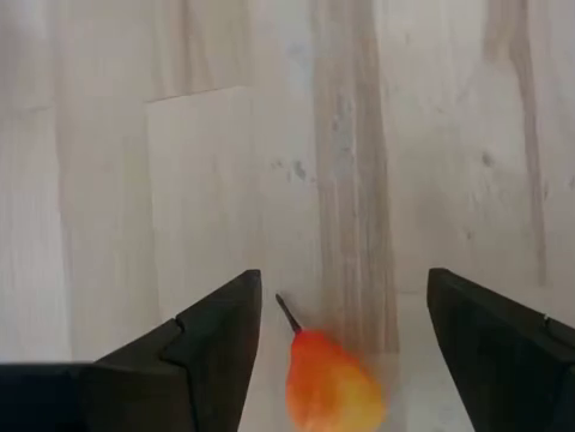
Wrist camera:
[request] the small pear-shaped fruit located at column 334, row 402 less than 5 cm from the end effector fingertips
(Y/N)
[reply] Y
